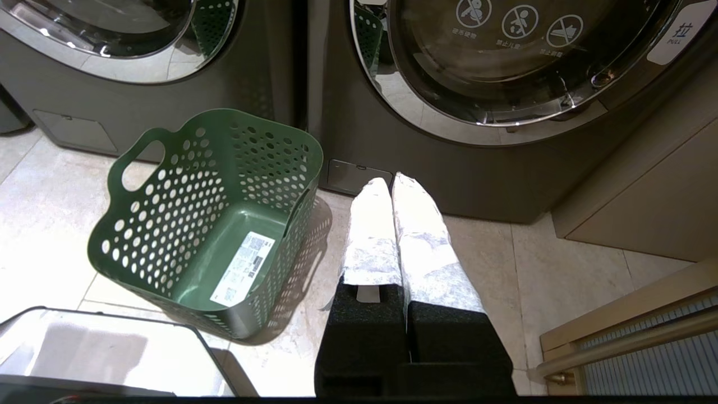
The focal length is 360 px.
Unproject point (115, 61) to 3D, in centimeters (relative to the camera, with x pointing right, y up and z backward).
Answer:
(-49.1, 27.6, -72.5)

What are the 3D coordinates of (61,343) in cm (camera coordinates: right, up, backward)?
(-43.6, -20.9, -52.7)

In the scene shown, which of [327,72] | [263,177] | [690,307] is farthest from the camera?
[263,177]

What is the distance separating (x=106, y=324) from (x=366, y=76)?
0.59m

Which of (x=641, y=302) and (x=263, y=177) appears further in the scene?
(x=263, y=177)

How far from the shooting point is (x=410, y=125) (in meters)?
0.76

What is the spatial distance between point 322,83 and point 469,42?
28.7 centimetres

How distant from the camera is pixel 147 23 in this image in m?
0.68

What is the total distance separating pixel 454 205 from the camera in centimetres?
98.1

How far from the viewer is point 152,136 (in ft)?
2.04

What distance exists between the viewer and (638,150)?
2.461 feet

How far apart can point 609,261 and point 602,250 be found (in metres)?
0.03

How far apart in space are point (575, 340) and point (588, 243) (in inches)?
14.49

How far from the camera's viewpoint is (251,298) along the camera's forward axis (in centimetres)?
55.6

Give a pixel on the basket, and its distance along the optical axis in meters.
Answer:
(207, 224), 0.873 meters

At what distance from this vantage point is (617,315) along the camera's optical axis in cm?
64.6

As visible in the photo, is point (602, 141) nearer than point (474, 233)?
Yes

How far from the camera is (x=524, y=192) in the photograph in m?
0.90
